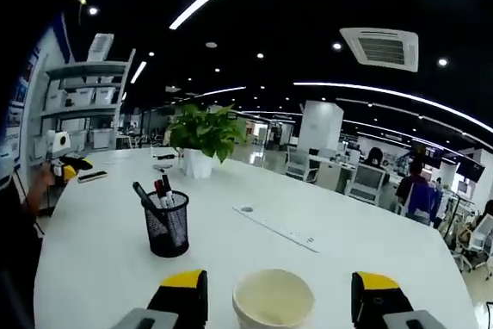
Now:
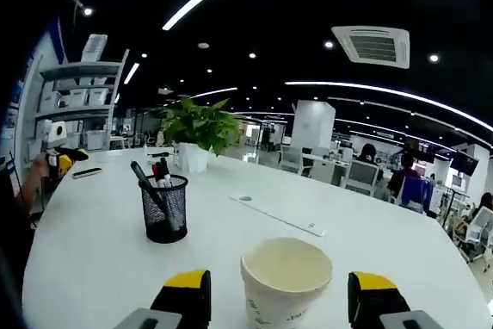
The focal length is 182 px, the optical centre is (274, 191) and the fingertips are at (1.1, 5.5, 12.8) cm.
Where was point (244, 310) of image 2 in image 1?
[238, 327]
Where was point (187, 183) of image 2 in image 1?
[188, 201]
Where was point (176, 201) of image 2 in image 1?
[178, 217]
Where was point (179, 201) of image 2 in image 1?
[181, 218]
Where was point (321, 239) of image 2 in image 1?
[318, 255]
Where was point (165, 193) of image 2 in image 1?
[167, 212]
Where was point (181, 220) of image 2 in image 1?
[182, 236]
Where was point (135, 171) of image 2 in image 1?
[137, 191]
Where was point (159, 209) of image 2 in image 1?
[162, 224]
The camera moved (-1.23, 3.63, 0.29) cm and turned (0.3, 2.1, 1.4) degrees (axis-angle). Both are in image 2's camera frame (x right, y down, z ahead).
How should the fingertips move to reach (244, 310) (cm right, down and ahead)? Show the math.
Same point in image 1: (238, 327)
Lens distortion: too large to triangulate
Depth by eye ≈ 17.0 cm
Right of the camera ≈ -3.3 cm
Down from the camera ≈ 13.2 cm
Offset = (right, down, depth) − fingertips = (-3.3, 13.2, 17.0) − (1.1, 5.5, 12.8) = (-4.4, 7.7, 4.2) cm
Would the fingertips close on that exact spot? no
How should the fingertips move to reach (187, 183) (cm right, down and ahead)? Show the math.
Same point in image 1: (188, 201)
Lens distortion: too large to triangulate
Depth by eye ≈ 26.9 cm
Right of the camera ≈ -14.0 cm
Down from the camera ≈ -1.4 cm
Offset = (right, down, depth) − fingertips = (-14.0, -1.4, 26.9) − (1.1, 5.5, 12.8) = (-15.1, -6.9, 14.1) cm
Would the fingertips close on that exact spot? no
